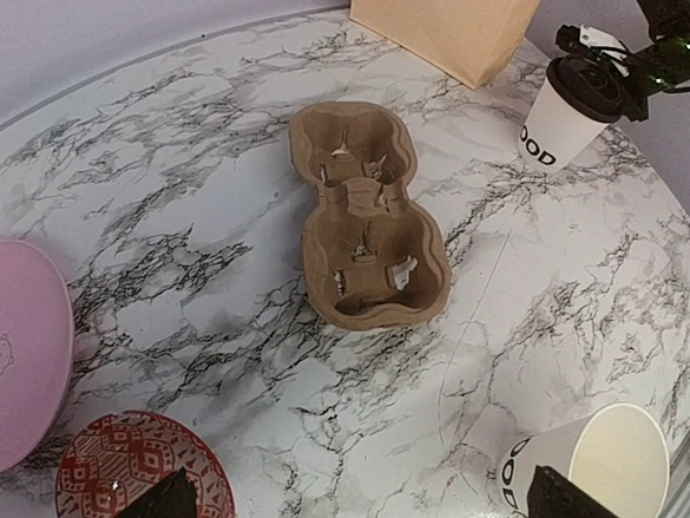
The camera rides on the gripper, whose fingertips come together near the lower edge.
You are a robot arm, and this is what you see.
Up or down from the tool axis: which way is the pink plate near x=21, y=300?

down

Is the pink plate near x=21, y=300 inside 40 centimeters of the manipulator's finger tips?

yes

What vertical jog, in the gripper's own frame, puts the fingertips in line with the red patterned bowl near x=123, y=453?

10.5 centimeters down

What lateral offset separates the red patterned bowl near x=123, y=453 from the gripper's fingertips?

15.9 centimeters to the left

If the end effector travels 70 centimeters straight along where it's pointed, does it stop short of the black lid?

no

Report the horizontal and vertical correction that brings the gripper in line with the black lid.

21.0 centimeters to the right, 13.8 centimeters up

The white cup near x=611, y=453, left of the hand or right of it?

right

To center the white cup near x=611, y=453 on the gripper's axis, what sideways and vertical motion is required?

16.9 centimeters to the right, 10.2 centimeters down

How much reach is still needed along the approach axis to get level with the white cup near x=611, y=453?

8.9 centimeters

